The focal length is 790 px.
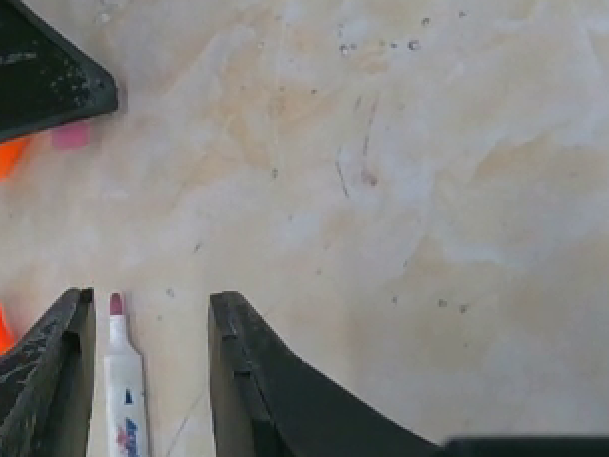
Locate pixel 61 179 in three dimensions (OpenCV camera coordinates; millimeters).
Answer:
(-89, -18, 279)

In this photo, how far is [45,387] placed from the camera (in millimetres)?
98

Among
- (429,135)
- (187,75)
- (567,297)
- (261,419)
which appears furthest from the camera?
(187,75)

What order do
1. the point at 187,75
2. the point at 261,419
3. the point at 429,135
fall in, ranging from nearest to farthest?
1. the point at 261,419
2. the point at 429,135
3. the point at 187,75

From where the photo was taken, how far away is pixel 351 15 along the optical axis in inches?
9.54

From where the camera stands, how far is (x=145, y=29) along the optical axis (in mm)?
276

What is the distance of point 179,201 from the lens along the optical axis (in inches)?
10.05

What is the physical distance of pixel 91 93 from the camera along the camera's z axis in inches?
9.94

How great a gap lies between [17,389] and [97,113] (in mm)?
176

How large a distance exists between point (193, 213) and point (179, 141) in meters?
0.026

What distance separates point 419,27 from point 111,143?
4.41 inches

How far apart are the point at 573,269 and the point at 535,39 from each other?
6.2 centimetres

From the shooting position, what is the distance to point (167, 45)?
10.63 inches

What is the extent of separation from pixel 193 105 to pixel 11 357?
0.164 meters

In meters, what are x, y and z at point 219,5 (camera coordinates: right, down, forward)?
(-0.029, -0.076, 0.264)

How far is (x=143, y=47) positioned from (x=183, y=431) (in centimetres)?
13.4

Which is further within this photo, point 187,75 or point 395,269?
point 187,75

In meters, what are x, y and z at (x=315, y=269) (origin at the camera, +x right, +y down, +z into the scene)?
(0.002, 0.012, 0.231)

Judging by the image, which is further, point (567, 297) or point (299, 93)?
point (299, 93)

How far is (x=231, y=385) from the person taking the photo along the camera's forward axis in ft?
0.351

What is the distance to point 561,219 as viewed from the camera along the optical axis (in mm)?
206

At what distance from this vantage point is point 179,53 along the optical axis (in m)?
0.267

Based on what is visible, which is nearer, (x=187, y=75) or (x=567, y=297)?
(x=567, y=297)
